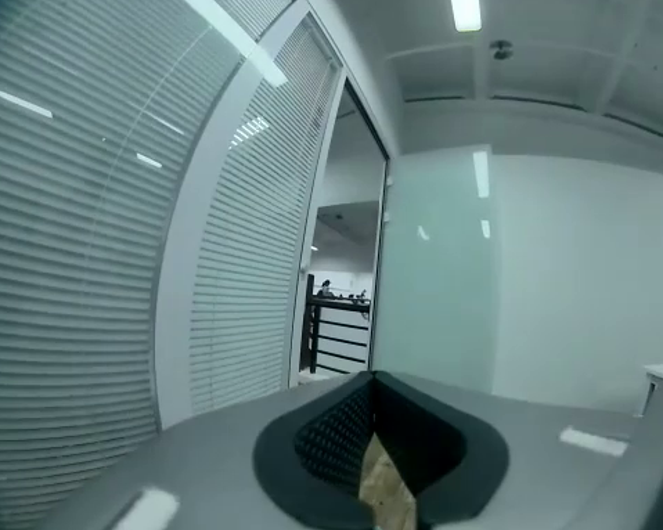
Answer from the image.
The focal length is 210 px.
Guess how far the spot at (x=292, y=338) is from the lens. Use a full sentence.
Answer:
From the viewpoint of this photo, the spot at (x=292, y=338) is 792 mm away.
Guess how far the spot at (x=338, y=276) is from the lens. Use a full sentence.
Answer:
From the viewpoint of this photo, the spot at (x=338, y=276) is 2807 mm away.
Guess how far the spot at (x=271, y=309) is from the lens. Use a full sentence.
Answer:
From the viewpoint of this photo, the spot at (x=271, y=309) is 731 mm away.
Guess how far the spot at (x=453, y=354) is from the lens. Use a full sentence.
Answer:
From the viewpoint of this photo, the spot at (x=453, y=354) is 1215 mm away.
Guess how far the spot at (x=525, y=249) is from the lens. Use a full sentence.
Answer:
From the viewpoint of this photo, the spot at (x=525, y=249) is 1232 mm away.
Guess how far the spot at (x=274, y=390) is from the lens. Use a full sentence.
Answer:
From the viewpoint of this photo, the spot at (x=274, y=390) is 721 mm away.
